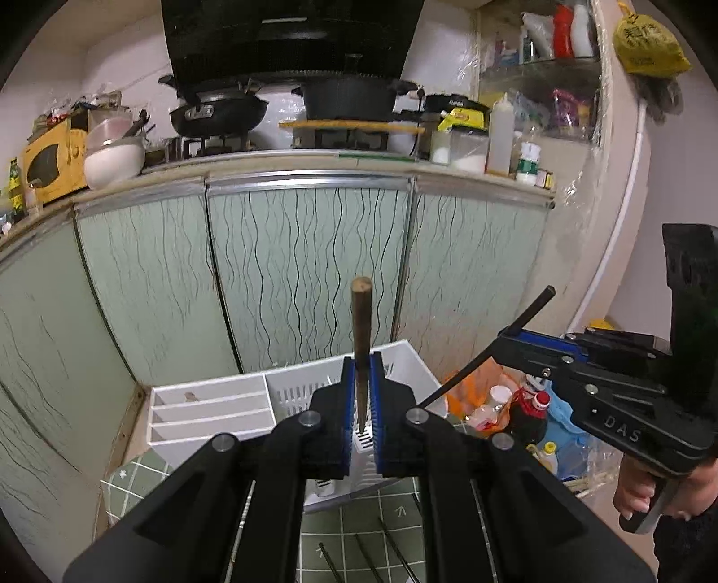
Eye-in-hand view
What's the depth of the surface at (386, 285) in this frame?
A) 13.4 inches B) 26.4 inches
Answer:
B)
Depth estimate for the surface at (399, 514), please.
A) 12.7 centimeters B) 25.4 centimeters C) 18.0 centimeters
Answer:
B)
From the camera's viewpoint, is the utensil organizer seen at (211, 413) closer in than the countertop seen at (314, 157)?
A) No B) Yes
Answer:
B)
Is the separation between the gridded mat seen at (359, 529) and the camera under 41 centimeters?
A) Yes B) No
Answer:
A)
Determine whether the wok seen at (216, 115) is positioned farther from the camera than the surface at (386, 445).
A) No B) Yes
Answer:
B)
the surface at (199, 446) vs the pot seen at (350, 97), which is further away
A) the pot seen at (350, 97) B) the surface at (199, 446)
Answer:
A)
